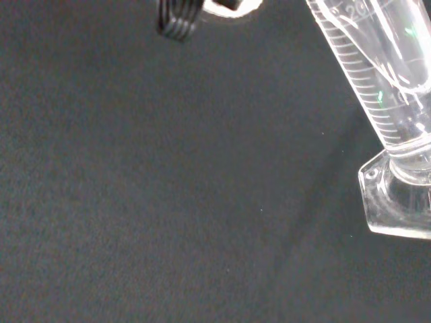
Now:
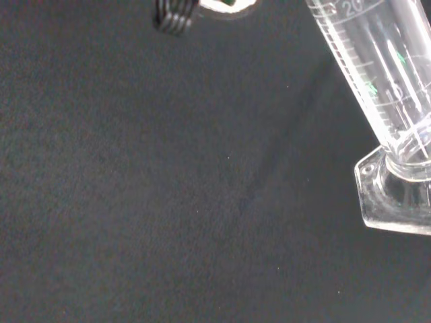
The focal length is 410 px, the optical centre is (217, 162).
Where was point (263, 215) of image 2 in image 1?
[302, 276]
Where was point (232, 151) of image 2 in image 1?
[265, 203]
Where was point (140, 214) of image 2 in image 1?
[165, 272]
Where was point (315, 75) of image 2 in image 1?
[352, 122]
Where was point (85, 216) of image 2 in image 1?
[107, 273]
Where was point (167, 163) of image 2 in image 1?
[195, 215]
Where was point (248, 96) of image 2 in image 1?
[281, 144]
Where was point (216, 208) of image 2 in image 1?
[249, 266]
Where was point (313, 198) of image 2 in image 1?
[357, 258]
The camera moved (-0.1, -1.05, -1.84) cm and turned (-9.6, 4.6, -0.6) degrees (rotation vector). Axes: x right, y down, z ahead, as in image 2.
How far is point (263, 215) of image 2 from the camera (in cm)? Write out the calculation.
Same point in image 1: (302, 276)
Lens distortion: small
With the camera's turn undone = (302, 276) rotated by (9.6, -4.6, 0.6) degrees = (265, 204)
Disparity in y = 204 - 215 = -11 px
Pixels from centre = 204 - 162 = 42 px
Depth = (focal length * move down - pixels from centre * move ahead) / disparity = (410 * (-1.05) - 42 * (-1.84)) / (-11) = (-430.5 - (-77.28)) / (-11) = -353.22 / (-11) = 32.1 cm
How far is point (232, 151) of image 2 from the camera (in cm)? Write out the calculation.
Same point in image 1: (265, 203)
Lens distortion: small
With the camera's turn undone = (265, 203) rotated by (9.6, -4.6, 0.6) degrees = (232, 134)
Disparity in y = 134 - 151 = -17 px
Pixels from centre = 134 - 162 = -28 px
Depth = (focal length * move down - pixels from centre * move ahead) / disparity = (410 * (-1.05) - (-28) * (-1.84)) / (-17) = (-430.5 - 51.52) / (-17) = -482.02 / (-17) = 28.4 cm
